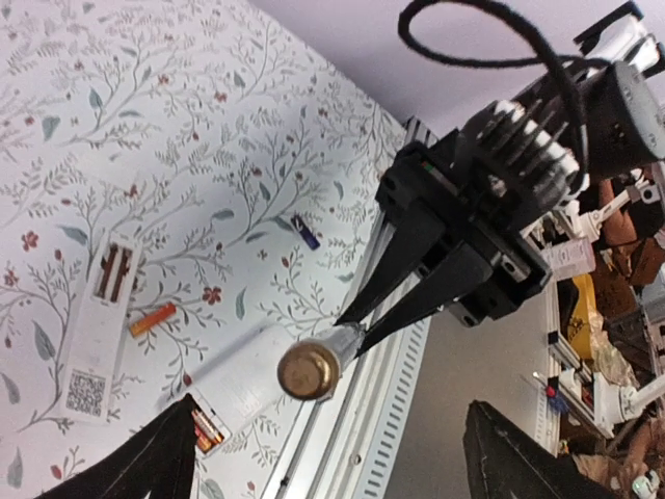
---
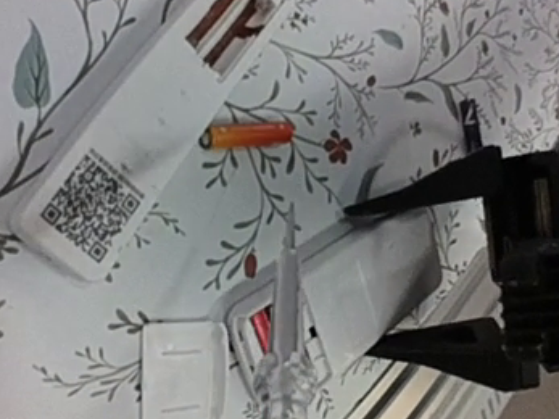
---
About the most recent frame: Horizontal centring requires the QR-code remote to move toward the right.
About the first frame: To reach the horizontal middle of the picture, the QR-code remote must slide right.
